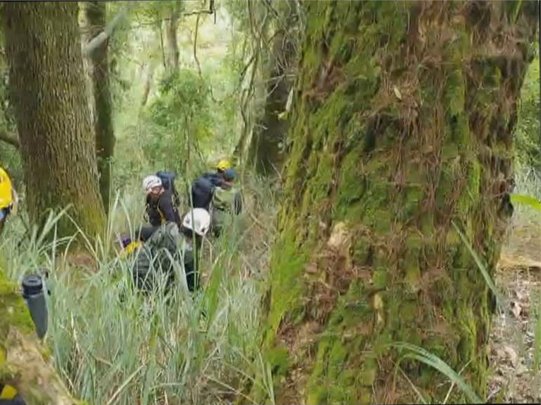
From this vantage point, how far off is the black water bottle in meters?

Approx. 3.44 m.

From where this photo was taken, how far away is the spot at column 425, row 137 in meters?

Approx. 3.42 m.

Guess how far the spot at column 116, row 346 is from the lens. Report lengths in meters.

Approx. 3.75 m.

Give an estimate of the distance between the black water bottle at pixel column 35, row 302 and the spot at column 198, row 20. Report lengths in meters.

Approx. 1.17 m.

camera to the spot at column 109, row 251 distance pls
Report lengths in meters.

Approx. 3.87 m.

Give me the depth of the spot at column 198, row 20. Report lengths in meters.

Approx. 3.84 m.

